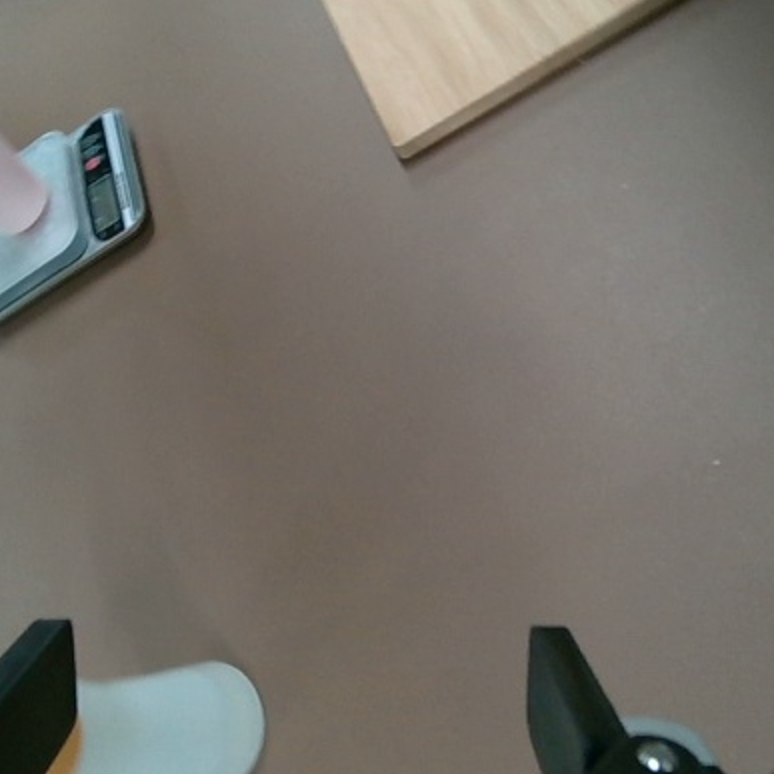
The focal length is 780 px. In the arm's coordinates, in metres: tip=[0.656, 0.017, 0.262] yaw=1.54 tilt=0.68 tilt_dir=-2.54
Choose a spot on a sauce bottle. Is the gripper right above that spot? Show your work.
Sauce bottle: at (163, 733)
Going straight down, the gripper lands at: (564, 669)
Gap right in the picture ≈ -0.184 m
Gap up in the picture ≈ -0.026 m
Picture right, in the arm's axes = (cos(yaw), sin(yaw)) = (cos(1.54), sin(1.54)) = (0.031, 1.000)
Picture up, in the arm's axes = (-sin(yaw), cos(yaw)) = (-1.000, 0.031)
Move = gap right · picture right + gap up · picture up = -0.184 · (0.031, 1.000) + (-0.026) · (-1.000, 0.031) = (0.020, -0.185) m
Target = tip + move = (0.656, 0.017) + (0.020, -0.185) = (0.676, -0.168) m
Length of the move = √(0.020² + (-0.185)²) = 0.186 m
Lined up (within 0.02 m)? 0.186 ≥ 0.02, so no
